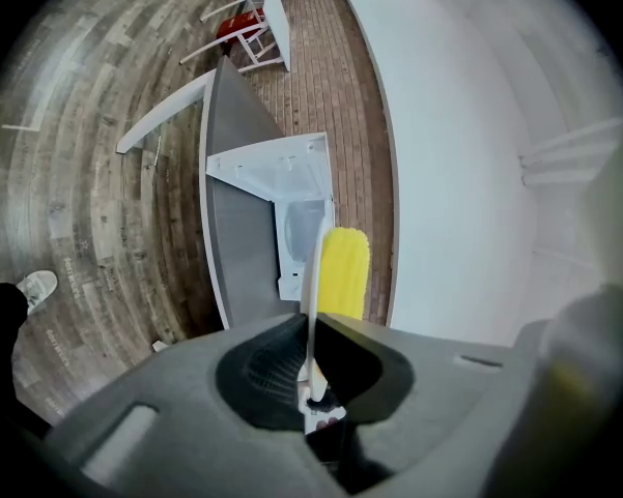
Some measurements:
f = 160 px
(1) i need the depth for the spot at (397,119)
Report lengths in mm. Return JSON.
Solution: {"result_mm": 745}
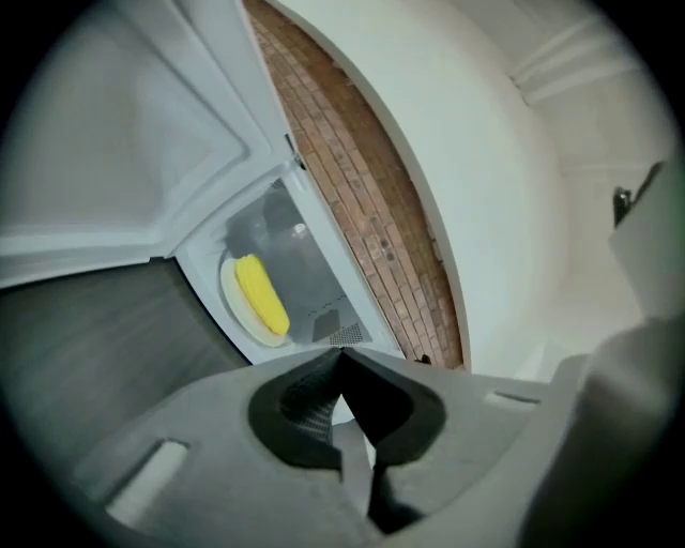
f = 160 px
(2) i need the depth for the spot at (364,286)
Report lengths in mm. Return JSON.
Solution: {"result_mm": 223}
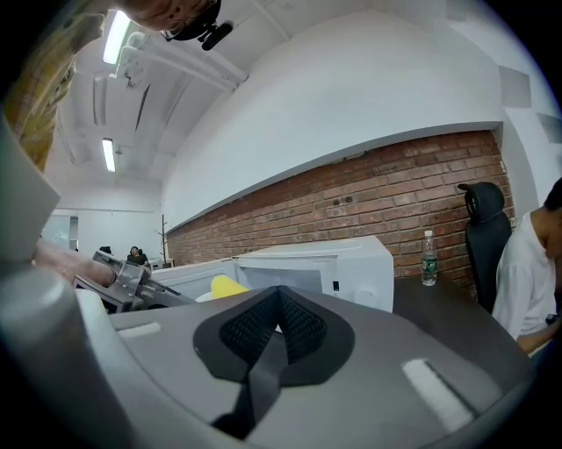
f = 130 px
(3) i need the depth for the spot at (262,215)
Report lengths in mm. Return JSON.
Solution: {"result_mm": 1027}
